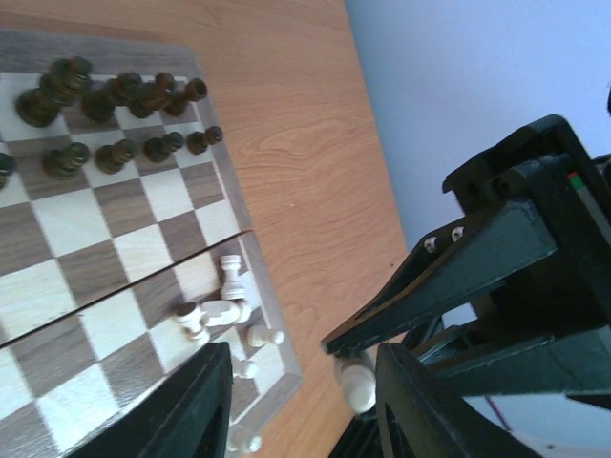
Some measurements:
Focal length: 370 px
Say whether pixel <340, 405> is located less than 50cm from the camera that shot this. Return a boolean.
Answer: True
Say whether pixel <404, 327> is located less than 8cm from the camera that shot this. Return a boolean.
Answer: False
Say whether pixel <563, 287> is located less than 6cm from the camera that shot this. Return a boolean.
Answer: False
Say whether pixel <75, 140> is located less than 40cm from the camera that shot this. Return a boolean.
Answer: True
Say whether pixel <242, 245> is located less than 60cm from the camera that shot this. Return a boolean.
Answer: True
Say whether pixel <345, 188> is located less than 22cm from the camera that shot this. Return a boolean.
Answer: False
